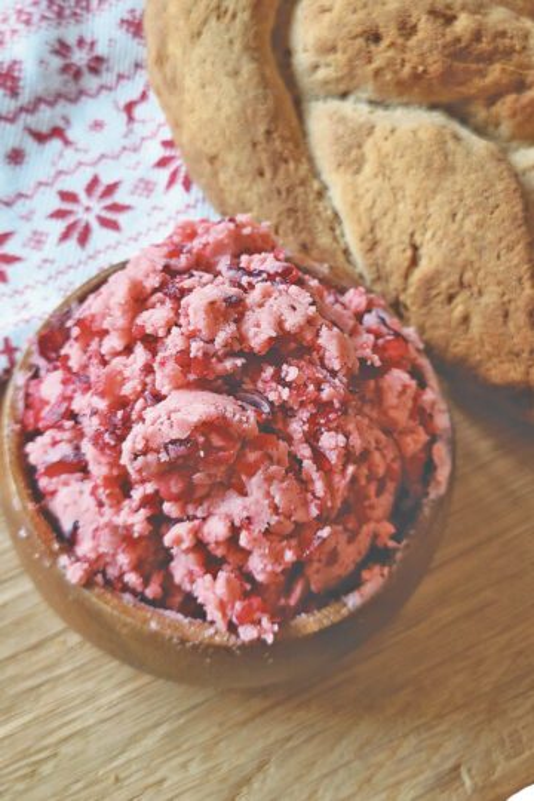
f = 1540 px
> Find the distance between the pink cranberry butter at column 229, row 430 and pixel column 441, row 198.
roughly 10.1 centimeters
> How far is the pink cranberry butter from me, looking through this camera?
I'd estimate 35.2 centimeters.
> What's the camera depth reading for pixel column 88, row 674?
The depth is 40.6 centimeters.
